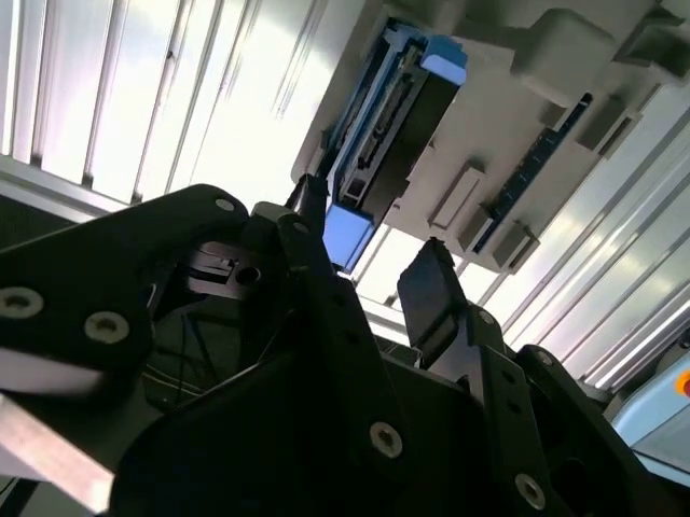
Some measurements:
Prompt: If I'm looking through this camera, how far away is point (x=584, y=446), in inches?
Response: 3.7in.

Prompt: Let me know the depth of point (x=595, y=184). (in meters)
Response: 0.348m or so.

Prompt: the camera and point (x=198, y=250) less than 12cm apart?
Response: yep

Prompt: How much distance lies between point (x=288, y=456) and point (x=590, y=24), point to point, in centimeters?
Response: About 18.4cm apart.

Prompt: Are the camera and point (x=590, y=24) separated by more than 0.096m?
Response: yep

